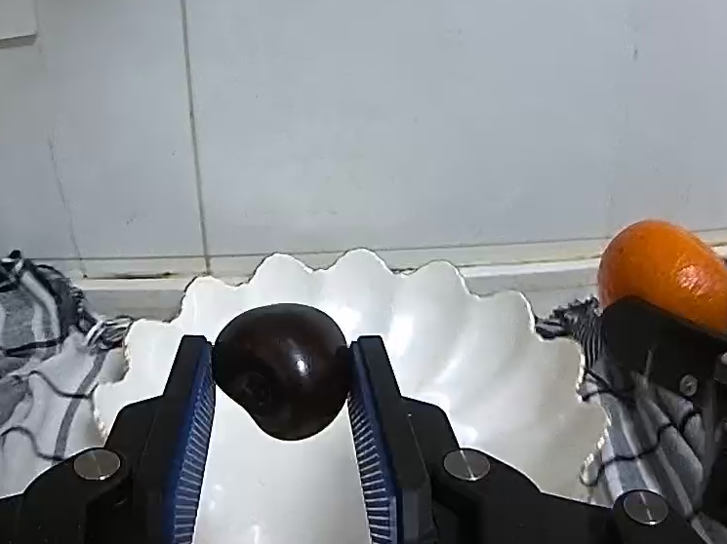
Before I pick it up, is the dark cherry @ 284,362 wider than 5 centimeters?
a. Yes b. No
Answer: b.
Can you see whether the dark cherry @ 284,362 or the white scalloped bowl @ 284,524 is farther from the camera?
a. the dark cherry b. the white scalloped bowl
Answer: b.
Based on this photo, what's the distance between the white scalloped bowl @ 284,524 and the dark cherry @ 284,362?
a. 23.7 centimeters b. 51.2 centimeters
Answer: a.
